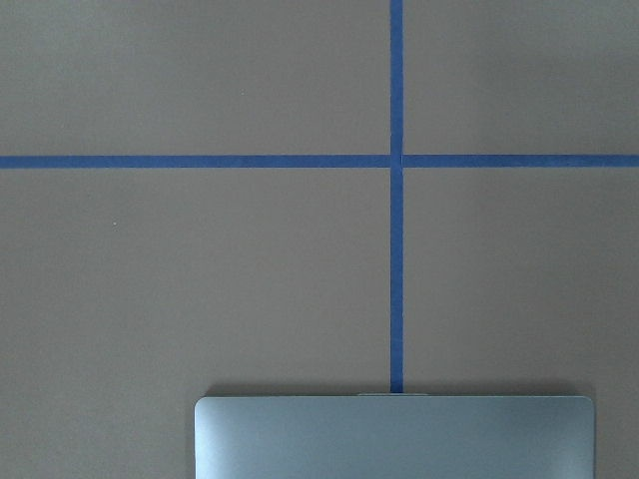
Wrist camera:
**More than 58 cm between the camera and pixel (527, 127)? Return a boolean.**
false

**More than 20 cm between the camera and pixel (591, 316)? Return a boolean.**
true

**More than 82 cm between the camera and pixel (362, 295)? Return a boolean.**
false

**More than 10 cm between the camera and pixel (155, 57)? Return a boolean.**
true

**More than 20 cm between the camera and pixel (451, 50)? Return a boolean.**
true

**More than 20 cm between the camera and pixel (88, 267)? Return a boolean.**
true

